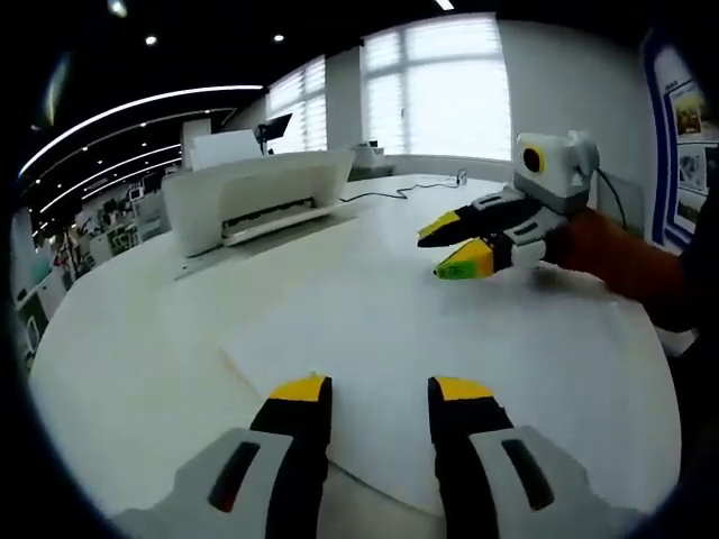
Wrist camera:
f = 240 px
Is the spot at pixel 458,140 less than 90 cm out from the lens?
no

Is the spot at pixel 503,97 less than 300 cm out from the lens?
yes

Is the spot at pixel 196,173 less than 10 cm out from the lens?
no

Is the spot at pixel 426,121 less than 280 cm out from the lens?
yes

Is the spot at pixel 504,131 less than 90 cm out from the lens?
no

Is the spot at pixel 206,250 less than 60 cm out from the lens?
yes

